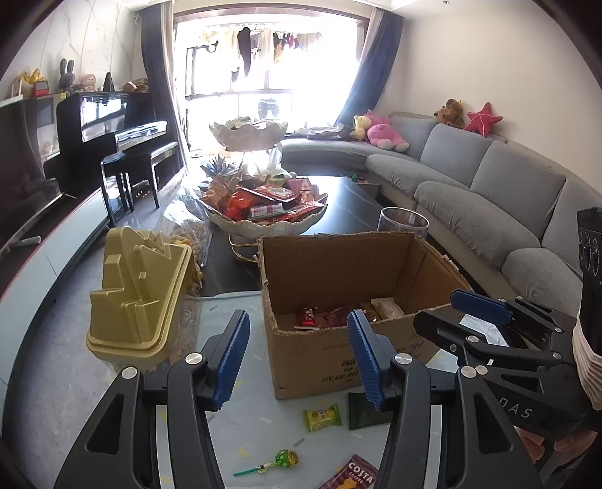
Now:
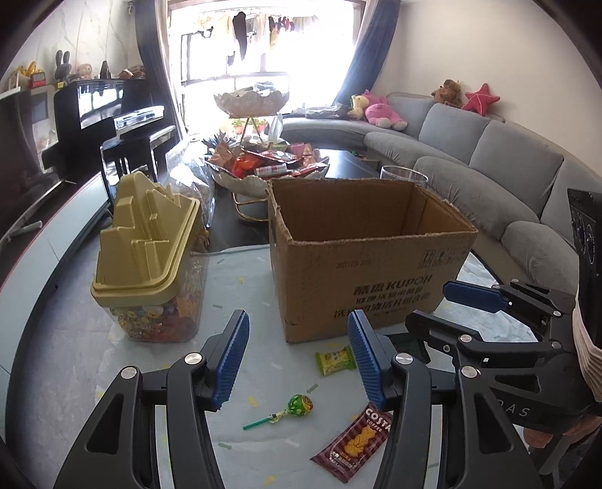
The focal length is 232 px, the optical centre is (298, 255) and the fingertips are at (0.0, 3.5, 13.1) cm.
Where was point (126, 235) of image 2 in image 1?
[115, 298]
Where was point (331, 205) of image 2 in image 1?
[325, 262]
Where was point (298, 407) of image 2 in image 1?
[284, 462]
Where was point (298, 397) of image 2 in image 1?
[284, 452]
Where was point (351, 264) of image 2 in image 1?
[338, 346]
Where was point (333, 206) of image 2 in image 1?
[327, 262]
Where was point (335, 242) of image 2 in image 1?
[320, 330]
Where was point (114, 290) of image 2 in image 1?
[108, 347]
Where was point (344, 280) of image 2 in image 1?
[330, 355]
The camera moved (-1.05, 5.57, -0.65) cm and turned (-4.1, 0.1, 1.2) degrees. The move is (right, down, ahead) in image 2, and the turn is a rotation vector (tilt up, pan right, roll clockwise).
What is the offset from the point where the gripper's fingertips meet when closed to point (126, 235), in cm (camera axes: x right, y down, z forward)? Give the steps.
Match in image 1: (115, 298)
Lens distortion: too large to triangulate
Depth by eye ≈ 18.7 cm
Right of the camera ≈ -17.4 cm
Down from the camera ≈ -2.1 cm
From the fingertips = (right, down, depth) - fingertips = (-17.4, -2.1, 18.7) - (0.0, 3.5, 13.1) = (-17.4, -5.6, 5.6) cm
Between the fingers? no
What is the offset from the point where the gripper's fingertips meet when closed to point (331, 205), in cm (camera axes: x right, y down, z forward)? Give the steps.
Match in image 1: (325, 262)
Lens distortion: small
With the camera's turn undone = (325, 262) rotated by (4.1, -0.1, -1.2) degrees = (325, 245)
Shift in y = 245 - 205 = 40 px
Pixels from centre = 245 - 255 = -10 px
Depth = (focal length * move down - pixels from centre * move ahead) / shift = (232 * 5.57 - (-10) * (-0.65)) / 40 = (1292.24 - 6.5) / 40 = 1285.74 / 40 = 32.1 cm
Right of the camera ≈ 4.7 cm
Down from the camera ≈ -7.1 cm
From the fingertips = (right, down, depth) - fingertips = (4.7, -7.1, 32.1) - (0.0, 3.5, 13.1) = (4.7, -10.6, 19.0) cm
Between the fingers? no
